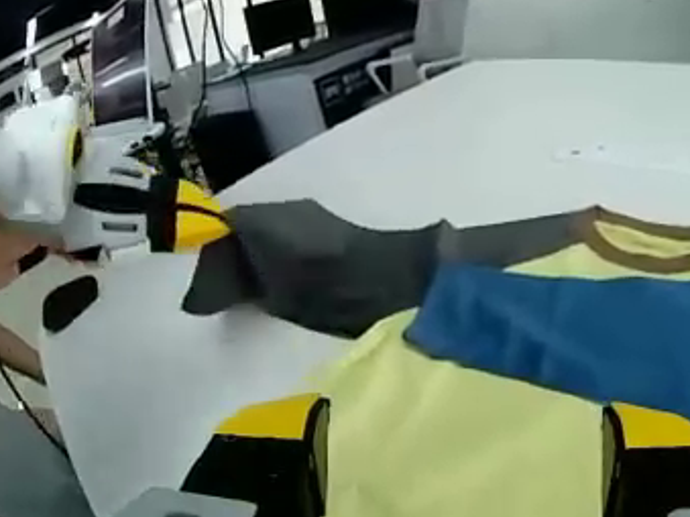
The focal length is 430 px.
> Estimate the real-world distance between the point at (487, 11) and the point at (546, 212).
260.3 cm.
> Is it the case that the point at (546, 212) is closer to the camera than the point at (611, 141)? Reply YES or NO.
YES.
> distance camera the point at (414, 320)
29.8 cm.
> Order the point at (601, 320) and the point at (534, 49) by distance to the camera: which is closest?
The point at (601, 320).
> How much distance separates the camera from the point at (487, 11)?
234.0 cm.
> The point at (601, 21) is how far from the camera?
193.4 cm.
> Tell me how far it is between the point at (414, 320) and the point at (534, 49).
268.0 cm.
